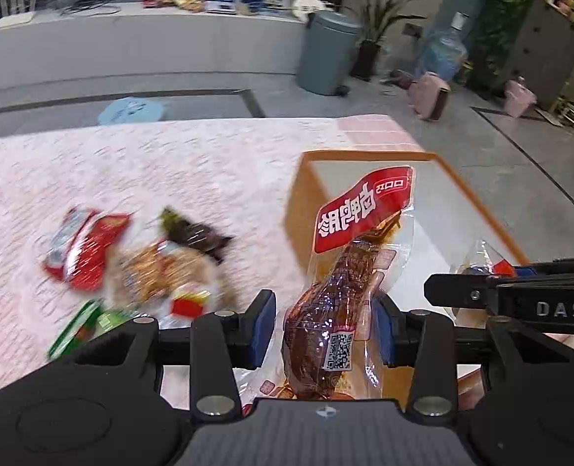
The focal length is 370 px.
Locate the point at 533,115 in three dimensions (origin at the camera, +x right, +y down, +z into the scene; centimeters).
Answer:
(210.3, -100.4, 255.9)

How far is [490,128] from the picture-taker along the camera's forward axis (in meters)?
2.012

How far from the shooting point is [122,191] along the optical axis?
47.7cm

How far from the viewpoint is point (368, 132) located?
2.410ft

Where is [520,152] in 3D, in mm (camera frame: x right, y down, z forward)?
(1394, -473, 1871)

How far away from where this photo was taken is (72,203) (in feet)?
1.448

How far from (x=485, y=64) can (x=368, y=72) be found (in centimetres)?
108.1

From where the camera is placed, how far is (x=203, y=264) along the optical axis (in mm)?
353

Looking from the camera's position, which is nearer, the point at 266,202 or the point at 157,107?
the point at 266,202

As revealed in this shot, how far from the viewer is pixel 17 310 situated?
32.1 centimetres

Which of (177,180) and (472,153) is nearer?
(177,180)

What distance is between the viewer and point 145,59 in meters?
1.510

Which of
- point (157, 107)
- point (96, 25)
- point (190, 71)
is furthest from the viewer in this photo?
point (190, 71)

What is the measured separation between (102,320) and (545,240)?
1.617 metres

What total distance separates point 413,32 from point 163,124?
7.192 ft

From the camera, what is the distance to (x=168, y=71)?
5.271 ft

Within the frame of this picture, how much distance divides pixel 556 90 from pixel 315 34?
8.409 ft

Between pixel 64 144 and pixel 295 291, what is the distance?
0.439m

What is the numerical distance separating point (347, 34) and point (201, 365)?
1754 mm

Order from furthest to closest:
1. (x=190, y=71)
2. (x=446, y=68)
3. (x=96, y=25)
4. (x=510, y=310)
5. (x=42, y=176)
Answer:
1. (x=446, y=68)
2. (x=190, y=71)
3. (x=96, y=25)
4. (x=42, y=176)
5. (x=510, y=310)

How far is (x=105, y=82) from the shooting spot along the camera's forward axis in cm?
146.5

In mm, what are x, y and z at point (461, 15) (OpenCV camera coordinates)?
(1129, -1444, 1941)

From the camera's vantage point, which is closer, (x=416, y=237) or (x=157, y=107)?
(x=416, y=237)
